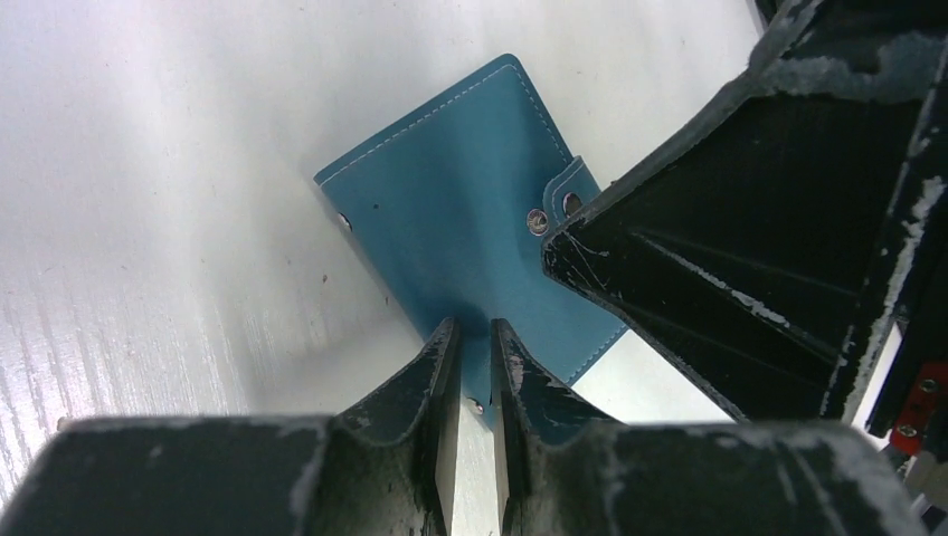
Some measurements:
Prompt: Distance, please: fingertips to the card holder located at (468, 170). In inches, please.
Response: about 2.0 inches

